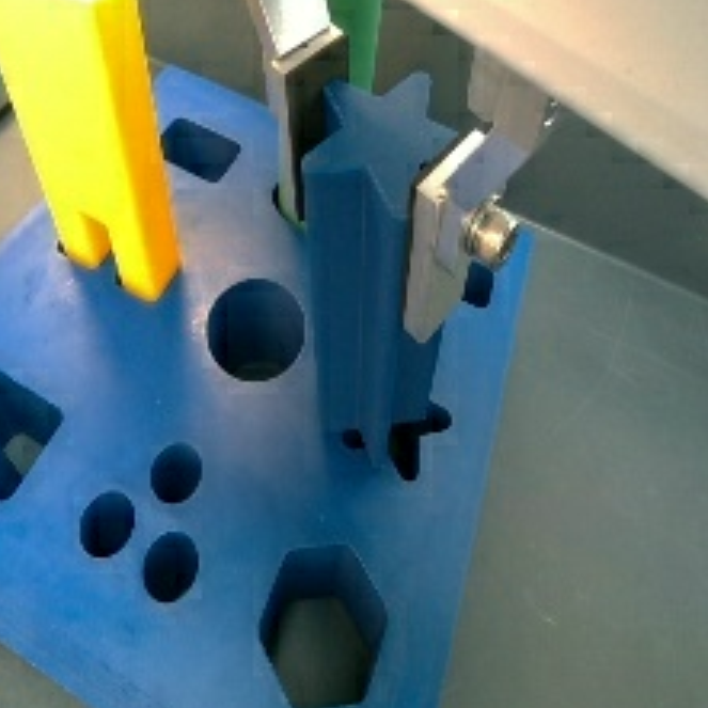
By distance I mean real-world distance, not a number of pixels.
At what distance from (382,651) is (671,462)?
19.8cm

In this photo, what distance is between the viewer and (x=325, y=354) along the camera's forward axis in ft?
0.535

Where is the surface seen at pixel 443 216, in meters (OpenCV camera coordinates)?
(0.019, -0.022, 0.106)

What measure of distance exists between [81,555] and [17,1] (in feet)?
0.446

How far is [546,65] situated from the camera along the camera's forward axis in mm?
70

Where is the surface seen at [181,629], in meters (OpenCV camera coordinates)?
(-0.057, 0.068, 0.164)

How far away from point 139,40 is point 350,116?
0.082 metres

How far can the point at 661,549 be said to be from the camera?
25.2 cm

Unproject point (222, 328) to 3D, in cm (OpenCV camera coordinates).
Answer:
(-6.2, -0.9, 23.6)

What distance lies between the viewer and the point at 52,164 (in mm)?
193

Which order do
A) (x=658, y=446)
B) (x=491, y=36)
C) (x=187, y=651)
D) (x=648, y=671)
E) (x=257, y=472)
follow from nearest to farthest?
(x=491, y=36), (x=187, y=651), (x=257, y=472), (x=648, y=671), (x=658, y=446)

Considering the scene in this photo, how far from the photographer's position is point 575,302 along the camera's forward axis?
0.319 meters

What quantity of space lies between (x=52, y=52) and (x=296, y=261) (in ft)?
0.378

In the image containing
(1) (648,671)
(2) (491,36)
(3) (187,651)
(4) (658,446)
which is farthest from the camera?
(4) (658,446)

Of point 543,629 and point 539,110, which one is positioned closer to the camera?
point 539,110

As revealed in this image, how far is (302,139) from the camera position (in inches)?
5.64

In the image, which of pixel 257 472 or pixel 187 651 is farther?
pixel 257 472

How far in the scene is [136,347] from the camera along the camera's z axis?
0.686 ft

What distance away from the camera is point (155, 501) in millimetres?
181

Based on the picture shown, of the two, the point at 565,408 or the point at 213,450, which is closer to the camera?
the point at 213,450

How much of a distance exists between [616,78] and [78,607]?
0.182 metres

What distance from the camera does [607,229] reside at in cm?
33.5

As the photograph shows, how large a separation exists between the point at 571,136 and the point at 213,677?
30.2 cm
